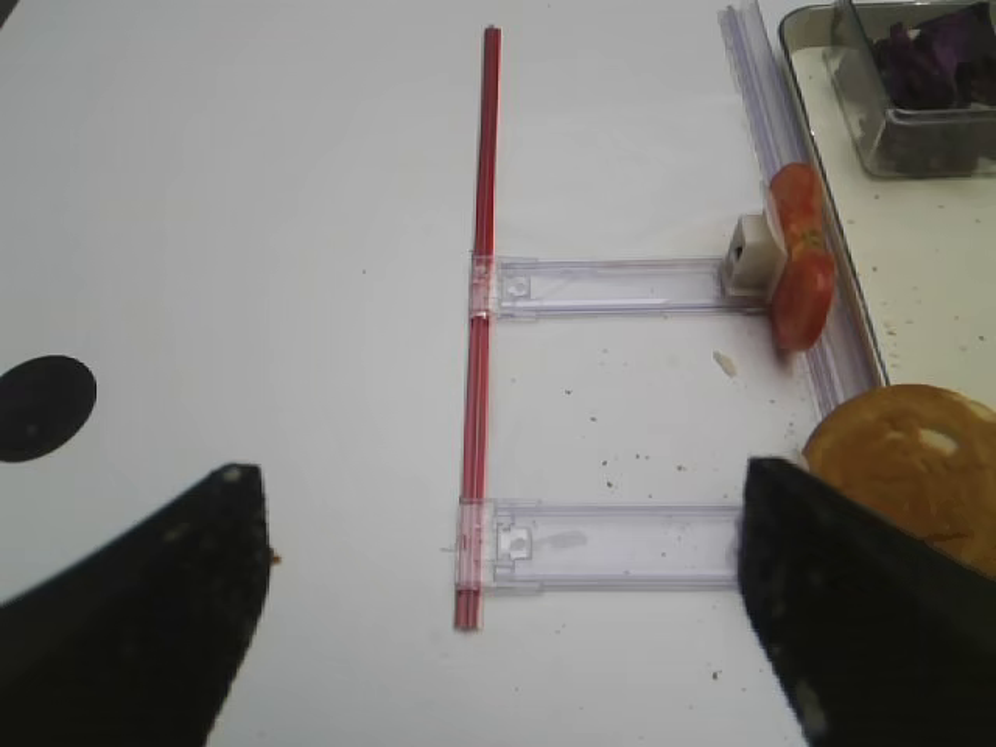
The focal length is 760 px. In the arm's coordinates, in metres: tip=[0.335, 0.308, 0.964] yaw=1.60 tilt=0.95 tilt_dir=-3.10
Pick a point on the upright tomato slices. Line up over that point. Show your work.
Upright tomato slices: at (797, 265)
Spot straight below the gripper: (510, 707)
Offset right in the picture ≈ 0.135 m
Offset up in the picture ≈ 0.174 m
Picture right, in the arm's axes = (cos(yaw), sin(yaw)) = (cos(1.60), sin(1.60)) = (-0.029, 1.000)
Picture up, in the arm's axes = (-sin(yaw), cos(yaw)) = (-1.000, -0.029)
Move = offset right × picture right + offset up × picture up = 0.135 × (-0.029, 1.000) + 0.174 × (-1.000, -0.029) = (-0.178, 0.130) m
New position = tip + move = (0.335, 0.308) + (-0.178, 0.130) = (0.157, 0.438) m
Distance to move = √((-0.178)² + 0.130²) = 0.220 m
Lined up before the move (within 0.02 m)? 0.220 ≥ 0.02, so no
